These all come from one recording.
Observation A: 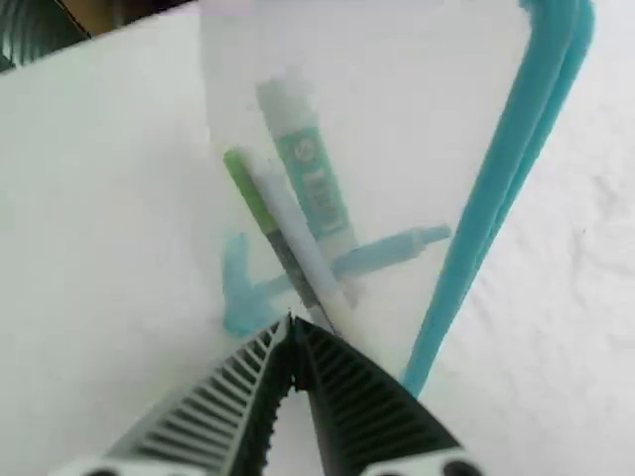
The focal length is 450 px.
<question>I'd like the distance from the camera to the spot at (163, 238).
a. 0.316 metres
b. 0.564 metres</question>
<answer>a</answer>
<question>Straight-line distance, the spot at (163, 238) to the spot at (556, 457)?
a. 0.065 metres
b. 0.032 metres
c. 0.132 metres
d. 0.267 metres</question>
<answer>d</answer>
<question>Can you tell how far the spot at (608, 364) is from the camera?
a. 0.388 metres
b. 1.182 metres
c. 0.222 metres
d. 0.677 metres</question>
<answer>c</answer>
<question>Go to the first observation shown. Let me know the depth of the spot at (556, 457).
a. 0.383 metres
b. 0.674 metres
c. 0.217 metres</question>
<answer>c</answer>
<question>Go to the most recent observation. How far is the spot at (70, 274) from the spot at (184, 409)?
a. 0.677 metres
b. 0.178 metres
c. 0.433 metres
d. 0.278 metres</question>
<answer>d</answer>
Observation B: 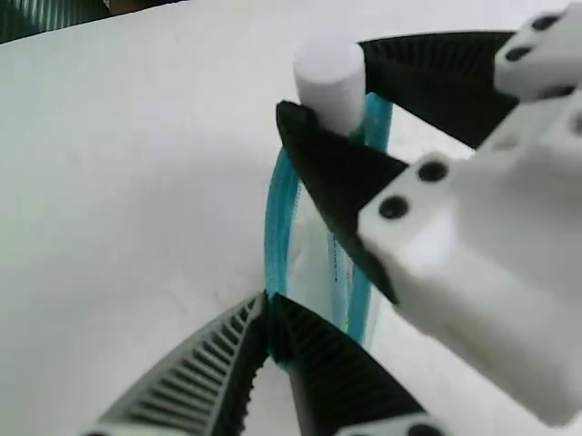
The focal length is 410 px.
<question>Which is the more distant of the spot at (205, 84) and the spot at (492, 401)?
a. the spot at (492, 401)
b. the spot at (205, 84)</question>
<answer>b</answer>
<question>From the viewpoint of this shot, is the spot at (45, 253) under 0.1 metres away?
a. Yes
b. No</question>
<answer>b</answer>
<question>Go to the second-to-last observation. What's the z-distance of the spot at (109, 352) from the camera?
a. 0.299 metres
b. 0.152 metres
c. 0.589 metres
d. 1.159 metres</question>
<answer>a</answer>
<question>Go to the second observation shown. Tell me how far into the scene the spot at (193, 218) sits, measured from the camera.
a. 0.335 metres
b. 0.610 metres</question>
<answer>a</answer>
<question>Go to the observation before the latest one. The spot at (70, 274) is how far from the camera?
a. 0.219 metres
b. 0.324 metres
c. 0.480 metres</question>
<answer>b</answer>
